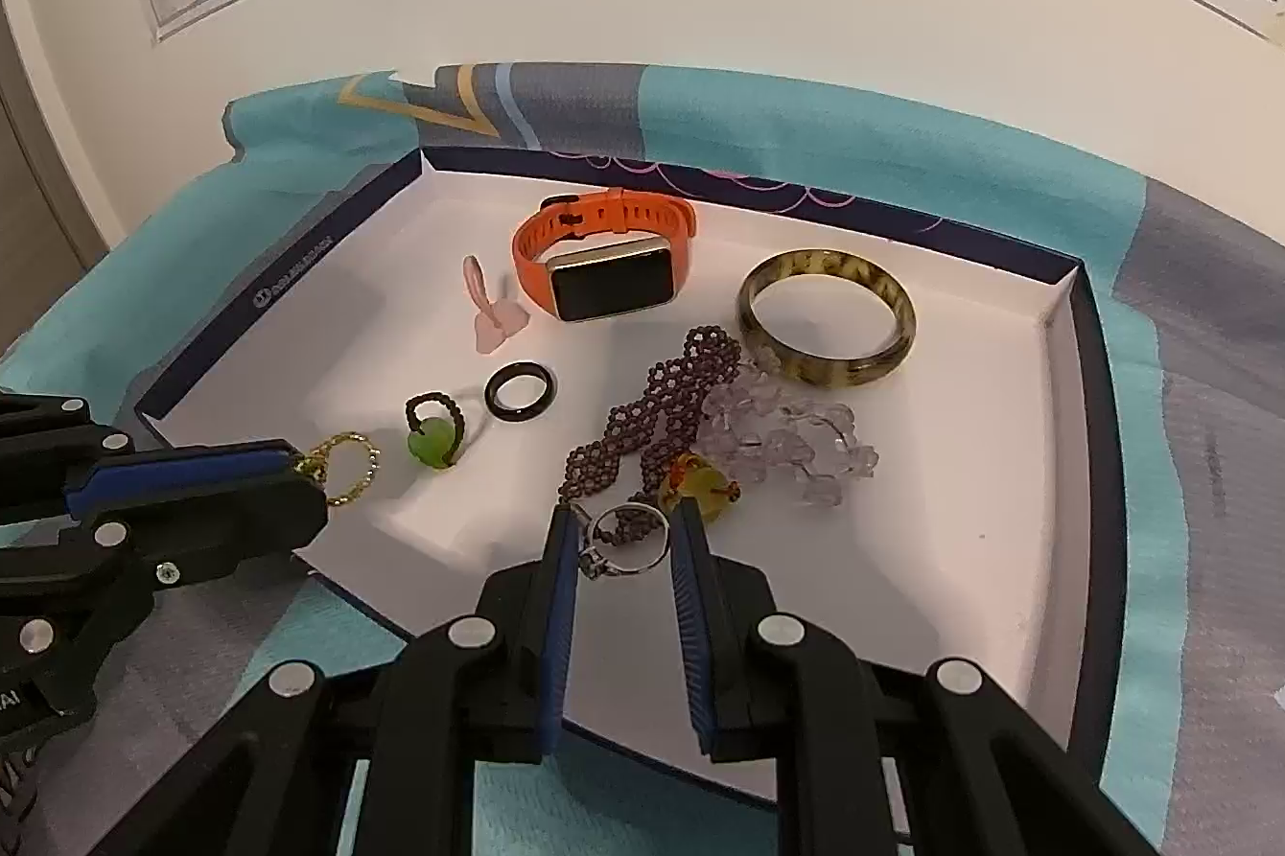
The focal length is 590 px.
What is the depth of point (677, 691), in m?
0.120
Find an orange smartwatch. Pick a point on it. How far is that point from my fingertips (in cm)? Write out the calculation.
Where the fingertips would meet: pixel (625, 539), depth: about 12.9 cm
Orange smartwatch: pixel (635, 274), depth: about 19.5 cm
Ahead = object depth - fingertip depth = 19.5 - 12.9 = 6.6 cm
Right of the fingertips: about 0.4 cm
Down from the fingertips: about -7.1 cm
Distance = sqrt(ahead^2 + right^2 + down^2) = sqrt(6.6^2 + 0.4^2 + (-7.1)^2) = 9.7 cm
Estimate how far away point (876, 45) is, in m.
0.217
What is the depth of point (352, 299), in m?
0.233
